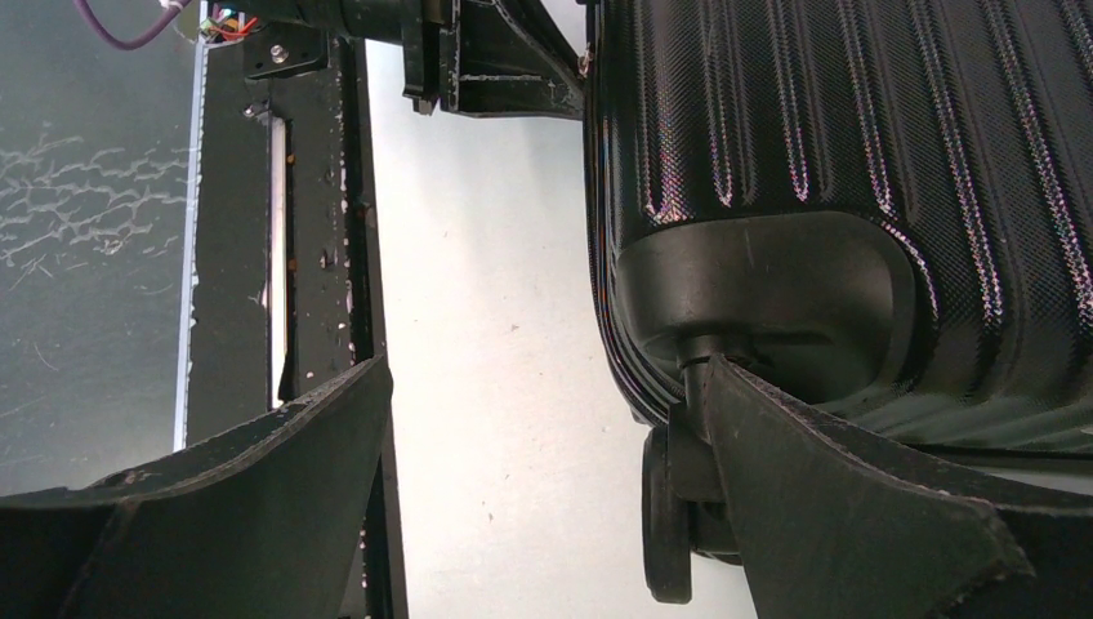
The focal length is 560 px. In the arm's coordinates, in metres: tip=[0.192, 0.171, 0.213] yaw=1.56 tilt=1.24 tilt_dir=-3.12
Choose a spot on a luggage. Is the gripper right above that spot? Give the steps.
Luggage: at (841, 168)
Where the gripper would land: (583, 449)
Gap right in the image: about 0.080 m
Gap up in the image: about 0.050 m
Image right, in the arm's axes = (cos(yaw), sin(yaw)) = (cos(1.56), sin(1.56)) = (0.011, 1.000)
Image up, in the arm's axes = (-sin(yaw), cos(yaw)) = (-1.000, 0.011)
Move = gap right * image right + gap up * image up = 0.080 * (0.011, 1.000) + 0.050 * (-1.000, 0.011) = (-0.049, 0.081) m
Target = tip + move = (0.192, 0.171) + (-0.049, 0.081) = (0.143, 0.252) m
Length of the move = sqrt((-0.049)^2 + 0.081^2) = 0.095 m
Lined up (within 0.02 m)? 0.095 >= 0.02, so no
